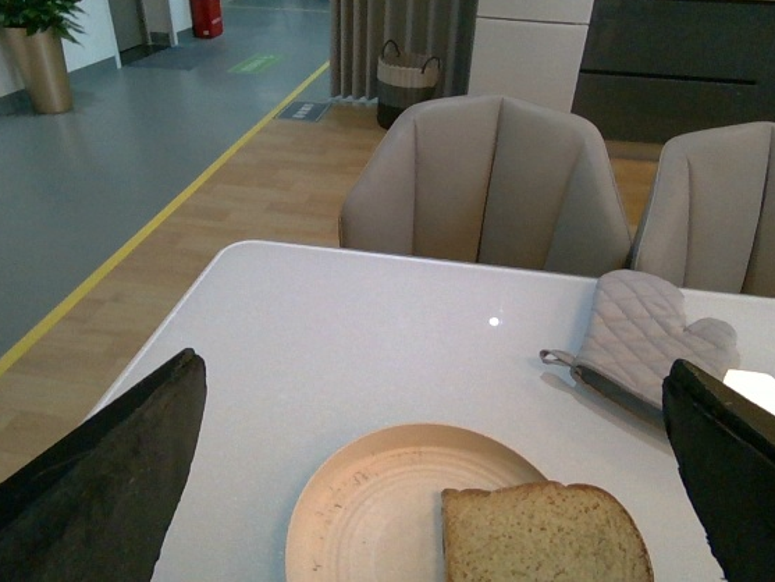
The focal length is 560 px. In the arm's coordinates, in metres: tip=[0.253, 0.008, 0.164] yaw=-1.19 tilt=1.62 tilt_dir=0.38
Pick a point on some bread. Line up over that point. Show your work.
Bread: pixel (547, 532)
Going straight down, the gripper lands: below the image
Offset right in the image ≈ 0.122 m
Offset up in the image ≈ 0.183 m
Image right, in the arm's axes = (cos(yaw), sin(yaw)) = (cos(-1.19), sin(-1.19)) = (0.372, -0.928)
Image up, in the arm's axes = (-sin(yaw), cos(yaw)) = (0.928, 0.372)
Move = offset right × image right + offset up × image up = 0.122 × (0.372, -0.928) + 0.183 × (0.928, 0.372) = (0.215, -0.045) m
New position = tip + move = (0.253, 0.008) + (0.215, -0.045) = (0.468, -0.037) m
Length of the move = √(0.215² + (-0.045)²) = 0.220 m
Lined up already (within 0.02 m)? 0.220 ≥ 0.02, so no
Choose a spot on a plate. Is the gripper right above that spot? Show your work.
Plate: pixel (355, 500)
Going straight down, the gripper lands: below the image
Offset right in the image ≈ -0.019 m
Offset up in the image ≈ 0.233 m
Image right, in the arm's axes = (cos(yaw), sin(yaw)) = (cos(-1.19), sin(-1.19)) = (0.372, -0.928)
Image up, in the arm's axes = (-sin(yaw), cos(yaw)) = (0.928, 0.372)
Move = offset right × image right + offset up × image up = -0.019 × (0.372, -0.928) + 0.233 × (0.928, 0.372) = (0.209, 0.104) m
New position = tip + move = (0.253, 0.008) + (0.209, 0.104) = (0.462, 0.112) m
Length of the move = √(0.209² + 0.104²) = 0.233 m
Lined up (within 0.02 m)? 0.233 ≥ 0.02, so no
